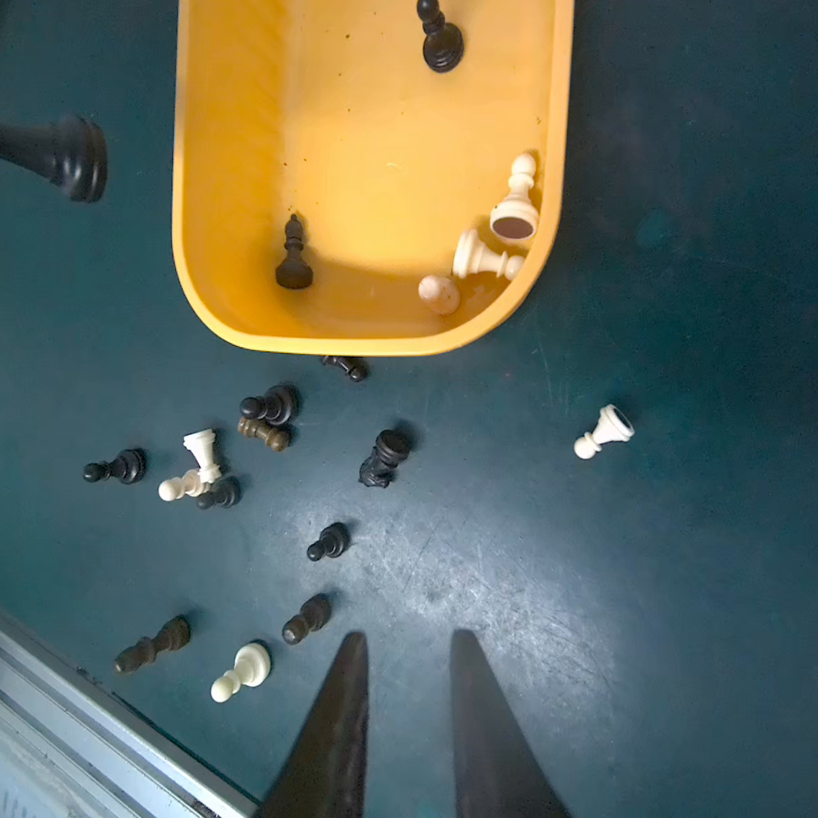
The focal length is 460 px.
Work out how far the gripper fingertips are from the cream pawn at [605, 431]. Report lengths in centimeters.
Roughly 14.2cm
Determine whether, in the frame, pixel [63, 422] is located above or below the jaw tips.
Above
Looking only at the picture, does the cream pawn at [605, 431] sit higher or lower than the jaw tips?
Higher
